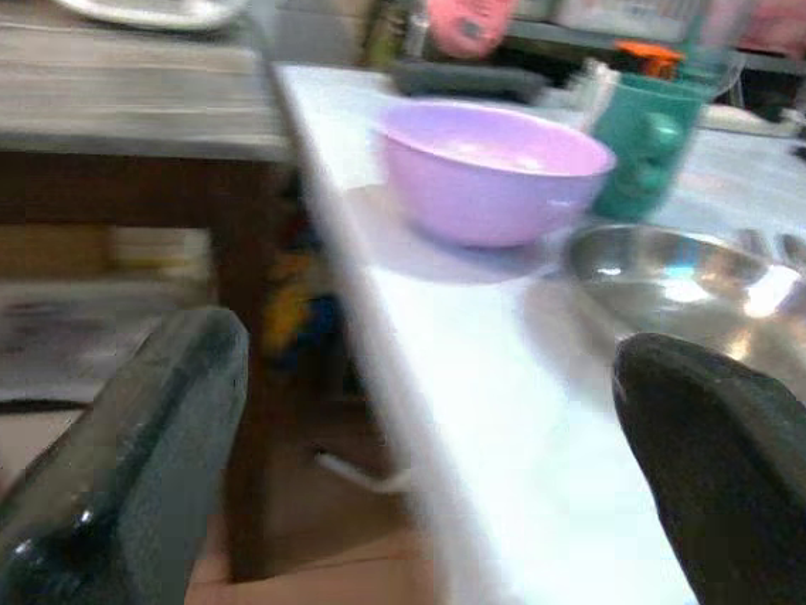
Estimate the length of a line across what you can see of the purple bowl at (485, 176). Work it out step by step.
True span ≈ 12.3 cm
Edges: (383, 157), (593, 197)
Apparent span = √((593 − 383)² + (197 − 157)²) = 214 px
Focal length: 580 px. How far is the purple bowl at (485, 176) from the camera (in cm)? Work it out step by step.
Distance from the camera = focal length × true span ÷ apparent span = 580 × 12.3 ÷ 214 = 33.3 cm
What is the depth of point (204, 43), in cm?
75.8
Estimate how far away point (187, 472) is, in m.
0.073
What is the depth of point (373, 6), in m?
0.963
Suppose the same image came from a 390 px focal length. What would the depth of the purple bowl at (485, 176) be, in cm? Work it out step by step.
Distance from the camera = focal length × true span ÷ apparent span = 390 × 12.3 ÷ 214 = 22.4 cm
